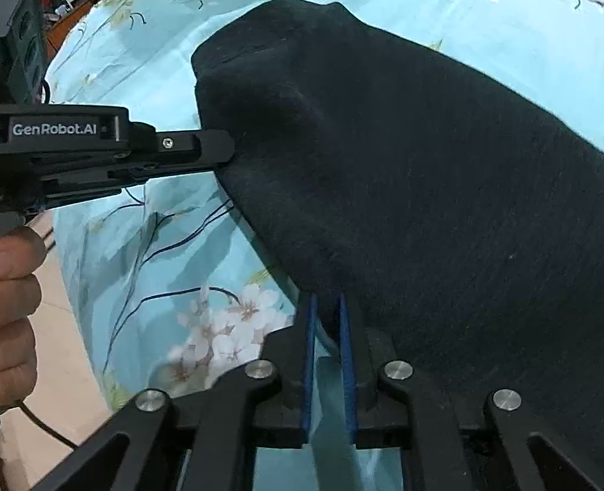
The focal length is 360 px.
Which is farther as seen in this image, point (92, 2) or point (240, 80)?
point (92, 2)

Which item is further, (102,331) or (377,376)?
(102,331)

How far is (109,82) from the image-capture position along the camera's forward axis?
306mm

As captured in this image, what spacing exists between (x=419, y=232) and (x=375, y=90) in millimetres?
82

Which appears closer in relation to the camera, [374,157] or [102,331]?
[374,157]

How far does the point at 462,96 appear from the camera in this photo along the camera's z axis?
0.504 ft

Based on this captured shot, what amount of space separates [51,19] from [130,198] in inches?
102.63

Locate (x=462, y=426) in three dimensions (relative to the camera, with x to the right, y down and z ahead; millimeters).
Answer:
(34, 41, 65)

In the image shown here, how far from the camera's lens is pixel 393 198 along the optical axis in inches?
5.88

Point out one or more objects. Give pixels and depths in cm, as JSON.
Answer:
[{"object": "pants", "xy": [471, 204], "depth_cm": 13.8}]

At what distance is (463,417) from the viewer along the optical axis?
6.7 centimetres

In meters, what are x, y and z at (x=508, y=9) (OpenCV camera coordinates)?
(0.174, -0.197, 0.212)

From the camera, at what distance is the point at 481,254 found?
0.129m

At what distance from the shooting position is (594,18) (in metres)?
0.176

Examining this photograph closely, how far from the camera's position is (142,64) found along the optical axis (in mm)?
308

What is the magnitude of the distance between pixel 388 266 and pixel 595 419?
0.112m

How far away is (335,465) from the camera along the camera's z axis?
0.126 metres

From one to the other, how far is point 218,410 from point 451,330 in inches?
3.67
